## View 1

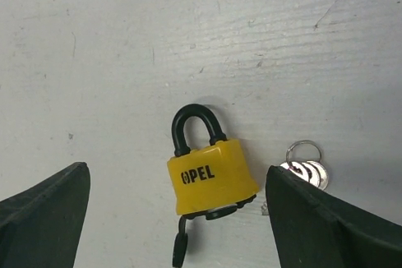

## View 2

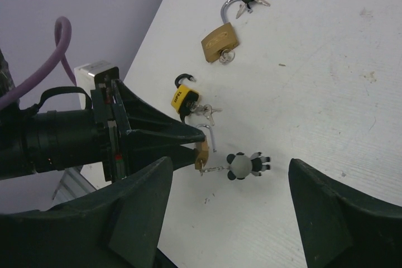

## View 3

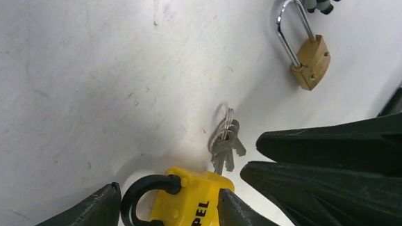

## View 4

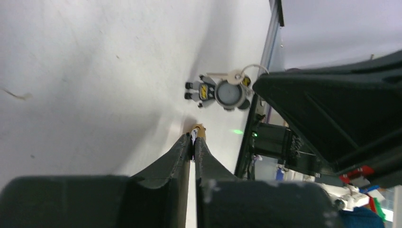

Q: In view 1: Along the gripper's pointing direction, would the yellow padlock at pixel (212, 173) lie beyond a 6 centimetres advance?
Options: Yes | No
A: No
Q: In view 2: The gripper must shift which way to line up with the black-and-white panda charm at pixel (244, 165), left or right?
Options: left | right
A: right
